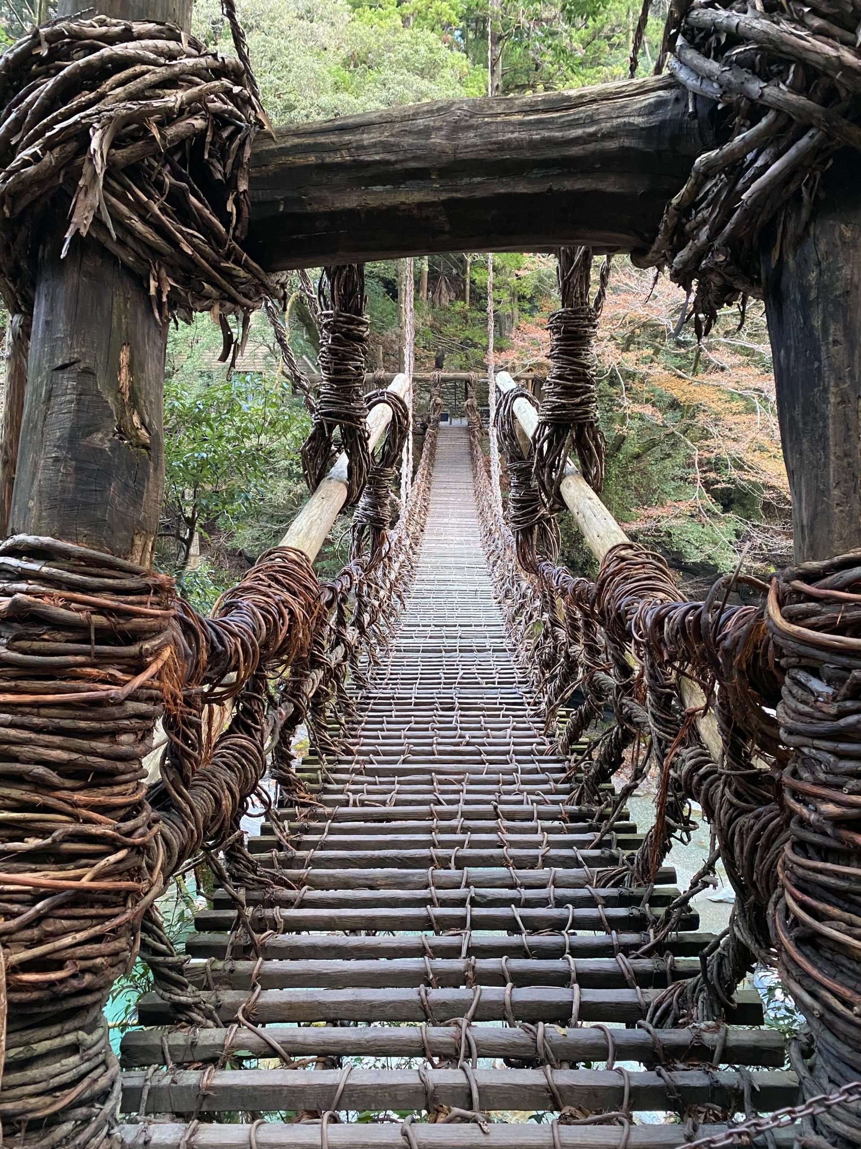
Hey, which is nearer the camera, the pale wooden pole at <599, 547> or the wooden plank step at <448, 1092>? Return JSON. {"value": "wooden plank step"}
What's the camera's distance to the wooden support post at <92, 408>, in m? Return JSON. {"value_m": 1.858}
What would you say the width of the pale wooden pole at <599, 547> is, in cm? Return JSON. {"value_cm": 15.5}
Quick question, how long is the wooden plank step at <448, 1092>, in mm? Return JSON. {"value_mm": 1627}
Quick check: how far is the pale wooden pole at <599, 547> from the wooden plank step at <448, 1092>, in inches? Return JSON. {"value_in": 81.3}
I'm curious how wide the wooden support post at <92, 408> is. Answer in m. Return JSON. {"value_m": 0.305}
